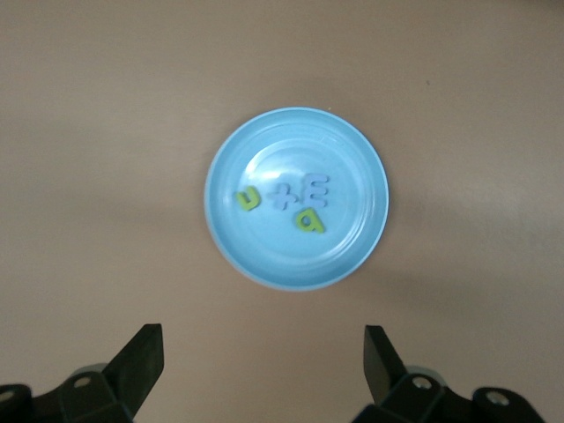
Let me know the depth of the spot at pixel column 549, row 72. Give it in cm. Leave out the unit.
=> 35.9
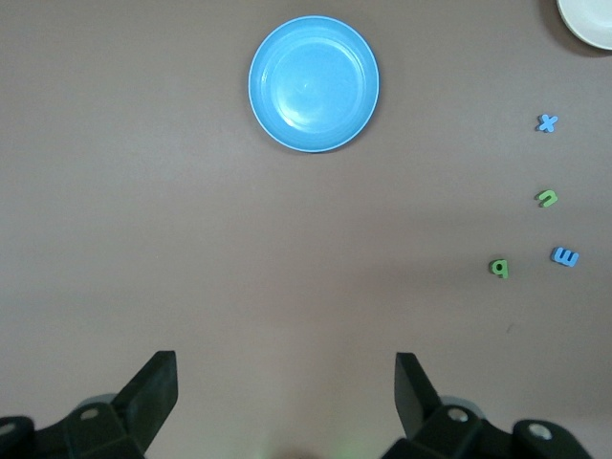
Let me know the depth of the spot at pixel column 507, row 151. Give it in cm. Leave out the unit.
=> 58.8
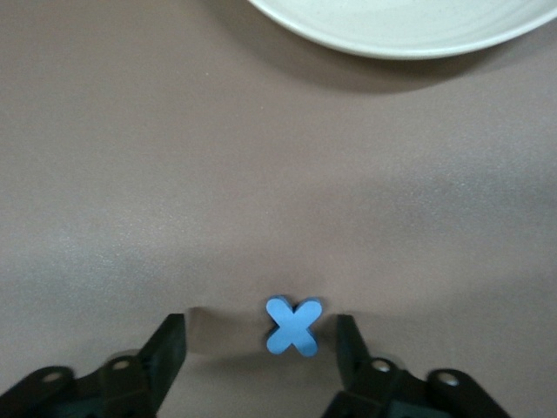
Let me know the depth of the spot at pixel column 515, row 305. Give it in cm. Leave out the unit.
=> 14.4
